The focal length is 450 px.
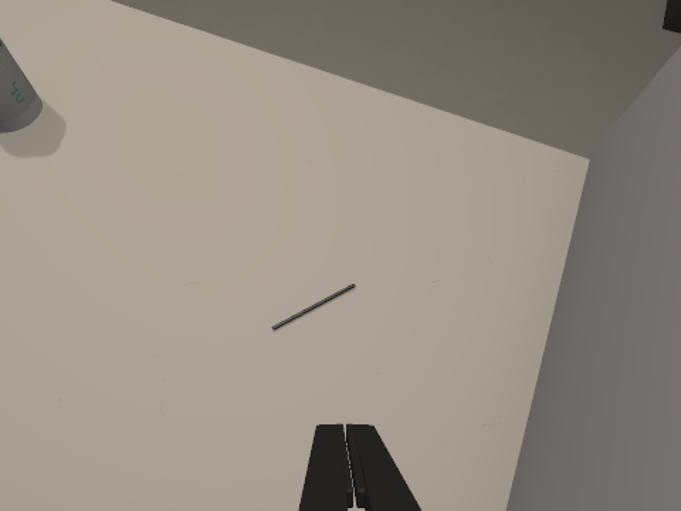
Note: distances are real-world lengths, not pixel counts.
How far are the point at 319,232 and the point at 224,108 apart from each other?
0.183 metres

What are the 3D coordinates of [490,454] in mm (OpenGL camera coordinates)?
(106, -143, -334)

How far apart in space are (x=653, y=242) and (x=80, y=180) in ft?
1.513

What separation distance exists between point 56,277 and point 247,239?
0.168m

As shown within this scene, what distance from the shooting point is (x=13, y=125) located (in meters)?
0.433

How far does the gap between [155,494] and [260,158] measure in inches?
11.94

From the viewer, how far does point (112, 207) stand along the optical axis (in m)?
0.405

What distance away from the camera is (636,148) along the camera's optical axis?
37.0 centimetres

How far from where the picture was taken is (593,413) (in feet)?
0.869

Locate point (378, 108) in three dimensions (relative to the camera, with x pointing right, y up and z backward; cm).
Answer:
(3.9, 15.8, -48.7)

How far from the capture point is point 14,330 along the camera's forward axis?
1.130 feet

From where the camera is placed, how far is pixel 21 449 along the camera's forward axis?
1.003 ft

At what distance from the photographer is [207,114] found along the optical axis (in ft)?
1.533

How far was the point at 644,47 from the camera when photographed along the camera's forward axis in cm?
185.4

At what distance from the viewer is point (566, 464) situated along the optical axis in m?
0.269

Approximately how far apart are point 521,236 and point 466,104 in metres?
1.361

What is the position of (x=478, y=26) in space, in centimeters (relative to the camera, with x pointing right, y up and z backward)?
(54.7, 92.1, -186.0)
